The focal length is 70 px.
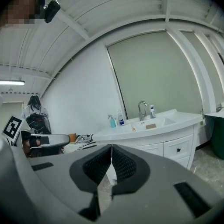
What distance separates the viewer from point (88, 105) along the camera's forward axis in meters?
1.27

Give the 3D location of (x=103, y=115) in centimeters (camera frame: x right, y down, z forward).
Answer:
(-15.1, 5.8, 116.1)

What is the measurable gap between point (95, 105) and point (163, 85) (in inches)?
49.51

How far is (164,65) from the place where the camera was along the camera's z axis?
0.87 metres

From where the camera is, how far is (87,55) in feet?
4.16

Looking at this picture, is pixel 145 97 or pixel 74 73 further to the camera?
pixel 74 73

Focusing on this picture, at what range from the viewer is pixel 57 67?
1547mm

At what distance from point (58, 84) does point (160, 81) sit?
9.224 feet

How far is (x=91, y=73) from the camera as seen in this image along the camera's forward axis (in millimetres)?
1232

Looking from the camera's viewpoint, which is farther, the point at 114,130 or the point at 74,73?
the point at 74,73

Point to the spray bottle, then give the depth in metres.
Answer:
(112, 122), 0.977 metres

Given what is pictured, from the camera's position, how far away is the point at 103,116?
1167 mm

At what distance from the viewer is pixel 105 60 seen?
3.612 feet

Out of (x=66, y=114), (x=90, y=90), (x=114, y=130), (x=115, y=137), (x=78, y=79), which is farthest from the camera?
(x=66, y=114)

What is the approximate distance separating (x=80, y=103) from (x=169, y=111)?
159.7 cm

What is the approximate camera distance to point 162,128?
40.5 cm

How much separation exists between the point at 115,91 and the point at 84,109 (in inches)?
29.96

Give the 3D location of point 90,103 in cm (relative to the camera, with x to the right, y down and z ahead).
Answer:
(-42.7, -16.9, 126.0)
